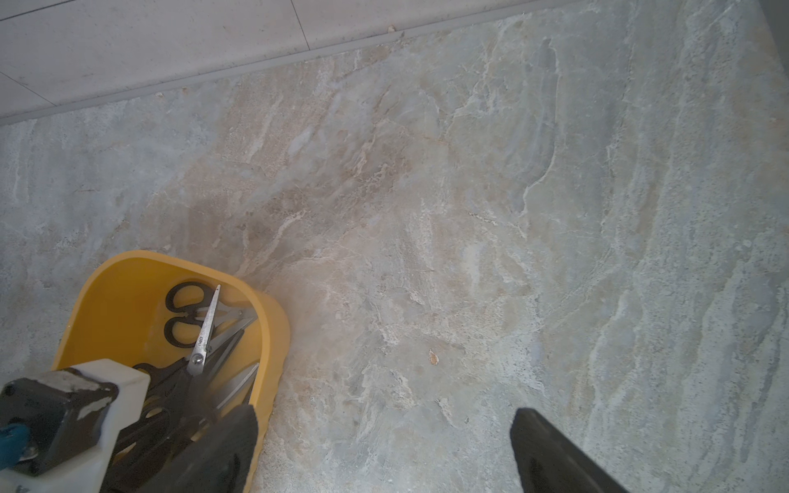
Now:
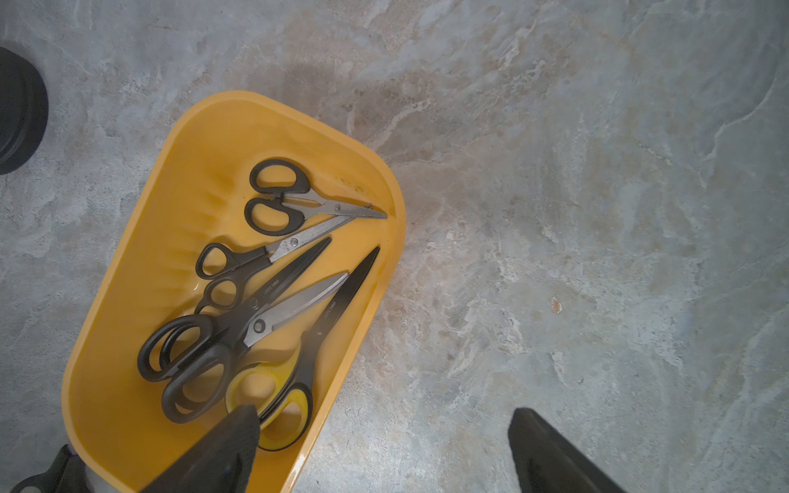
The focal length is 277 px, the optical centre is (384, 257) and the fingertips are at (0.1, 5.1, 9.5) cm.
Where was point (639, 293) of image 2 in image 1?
[496, 333]
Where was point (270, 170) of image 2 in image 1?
[183, 291]
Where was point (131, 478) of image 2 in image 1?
out of view
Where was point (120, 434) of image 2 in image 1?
out of view
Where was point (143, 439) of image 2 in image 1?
out of view
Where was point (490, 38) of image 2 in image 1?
[343, 154]
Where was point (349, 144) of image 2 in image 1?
[226, 279]
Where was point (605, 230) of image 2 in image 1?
[459, 286]
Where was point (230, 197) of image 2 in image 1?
[151, 322]
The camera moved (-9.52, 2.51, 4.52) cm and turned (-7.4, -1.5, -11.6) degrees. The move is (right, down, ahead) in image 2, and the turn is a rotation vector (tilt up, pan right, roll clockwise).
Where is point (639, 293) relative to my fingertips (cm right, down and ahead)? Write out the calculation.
Match in image 1: (496, 333)
Lens distortion: small
With the camera's turn undone = (496, 333) rotated by (7.4, 1.5, 11.6) degrees = (487, 317)
Shift in x = 487 - 639 = -152 px
Pixels from centre = 487 - 384 = 103 px
Depth = (focal length * move right - pixels from centre * move ahead) / shift = (277 * (-9.52) - 103 * 4.52) / (-152) = (-2637.04 - 465.56) / (-152) = -3102.6 / (-152) = 20.4 cm
Right of the camera ≈ 18.8 cm
Down from the camera ≈ 2.4 cm
From the fingertips = (right, down, depth) - fingertips = (18.8, 2.4, 20.4) - (0.1, 5.1, 9.5) = (18.7, -2.7, 10.9) cm
Between the fingers? no
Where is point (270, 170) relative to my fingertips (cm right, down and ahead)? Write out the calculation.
Match in image 1: (183, 291)
Lens distortion: small
With the camera's turn undone = (183, 291) rotated by (7.4, 1.5, 11.6) degrees = (194, 215)
Shift in x = 194 - 270 = -76 px
Pixels from centre = 194 - 384 = -190 px
Depth = (focal length * move right - pixels from centre * move ahead) / shift = (277 * (-9.52) - (-190) * 4.52) / (-76) = (-2637.04 - (-858.8)) / (-76) = -1778.24 / (-76) = 23.4 cm
Right of the camera ≈ -9.6 cm
Down from the camera ≈ -6.9 cm
From the fingertips = (right, down, depth) - fingertips = (-9.6, -6.9, 23.4) - (0.1, 5.1, 9.5) = (-9.7, -12.0, 13.9) cm
Between the fingers? no
